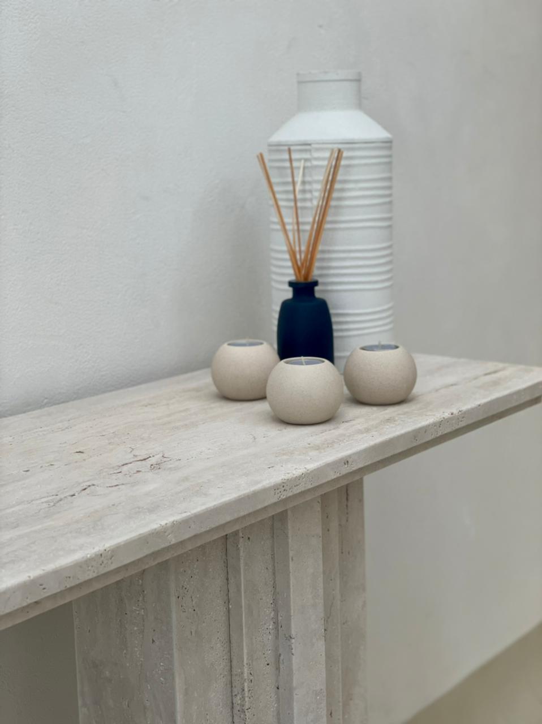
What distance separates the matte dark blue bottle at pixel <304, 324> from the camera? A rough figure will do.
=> about 1.8 m
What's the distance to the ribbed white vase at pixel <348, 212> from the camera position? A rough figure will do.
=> about 1.9 m
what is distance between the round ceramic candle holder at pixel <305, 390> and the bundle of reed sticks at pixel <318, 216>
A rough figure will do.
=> about 0.3 m
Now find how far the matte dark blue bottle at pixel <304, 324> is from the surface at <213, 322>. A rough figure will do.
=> about 0.3 m
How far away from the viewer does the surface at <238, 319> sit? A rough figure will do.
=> about 2.1 m
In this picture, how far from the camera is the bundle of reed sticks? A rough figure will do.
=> about 1.8 m
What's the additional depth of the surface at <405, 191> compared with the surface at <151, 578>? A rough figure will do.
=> about 0.8 m
